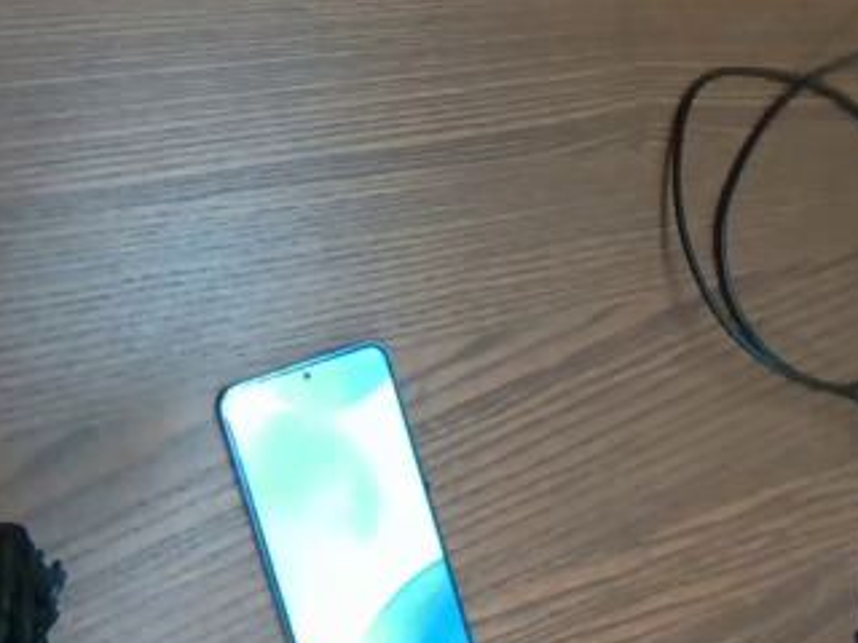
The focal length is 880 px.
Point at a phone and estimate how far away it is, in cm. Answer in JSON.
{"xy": [317, 430], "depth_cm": 36.7}
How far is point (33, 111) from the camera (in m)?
0.341
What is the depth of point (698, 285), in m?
0.478
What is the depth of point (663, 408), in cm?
46.0
